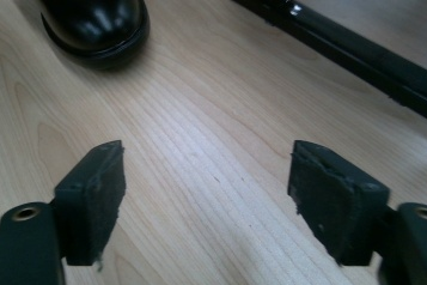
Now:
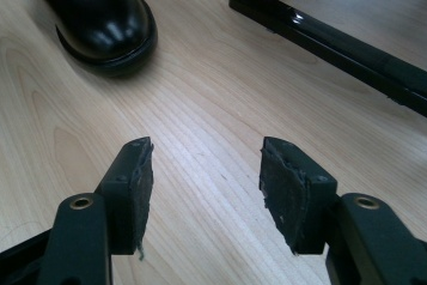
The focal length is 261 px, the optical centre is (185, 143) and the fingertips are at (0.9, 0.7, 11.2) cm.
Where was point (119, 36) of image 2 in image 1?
[107, 26]
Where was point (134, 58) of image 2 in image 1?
[124, 49]
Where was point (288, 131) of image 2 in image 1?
[285, 131]
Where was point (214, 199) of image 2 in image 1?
[206, 203]
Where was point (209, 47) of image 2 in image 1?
[205, 39]
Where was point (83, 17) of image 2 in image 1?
[69, 4]
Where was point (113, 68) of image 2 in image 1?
[102, 60]
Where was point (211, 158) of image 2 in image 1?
[203, 159]
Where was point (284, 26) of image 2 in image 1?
[282, 19]
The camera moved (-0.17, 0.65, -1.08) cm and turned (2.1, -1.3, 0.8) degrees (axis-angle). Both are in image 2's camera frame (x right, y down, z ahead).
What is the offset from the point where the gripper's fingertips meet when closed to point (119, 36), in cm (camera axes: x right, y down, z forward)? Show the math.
Same point in image 1: (107, 26)
Lens distortion: small
Corrected for the turn = (107, 26) rotated by (-2.1, 1.3, -0.8) degrees = (113, 39)
Shift in x = 113 - 119 = -6 px, too small to triangulate
Estimated depth ≈ 21.8 cm
Right of the camera = (x - centre x) * depth / focal length = (119 - 185) * 21.8 / 261 = -5.5 cm
Down from the camera = (y - centre y) * depth / focal length = (36 - 143) * 21.8 / 261 = -8.9 cm
From the fingertips = (right, down, depth) - fingertips = (-5.5, -8.9, 21.8) - (0.9, 0.7, 11.2) = (-6.4, -9.6, 10.6) cm
Would closing now pinch that exact spot? no
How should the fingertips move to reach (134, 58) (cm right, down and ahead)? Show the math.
Same point in image 1: (124, 49)
Lens distortion: small
Corrected for the turn = (124, 49) rotated by (-2.1, 1.3, -0.8) degrees = (130, 61)
Shift in x = 130 - 134 = -4 px, too small to triangulate
Estimated depth ≈ 22.3 cm
Right of the camera = (x - centre x) * depth / focal length = (134 - 185) * 22.3 / 261 = -4.4 cm
Down from the camera = (y - centre y) * depth / focal length = (58 - 143) * 22.3 / 261 = -7.3 cm
From the fingertips = (right, down, depth) - fingertips = (-4.4, -7.3, 22.3) - (0.9, 0.7, 11.2) = (-5.3, -8.0, 11.1) cm
Would closing now pinch that exact spot? no
